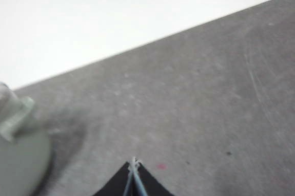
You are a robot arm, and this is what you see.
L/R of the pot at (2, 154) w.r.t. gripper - Left.
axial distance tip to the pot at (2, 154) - 0.155 m.
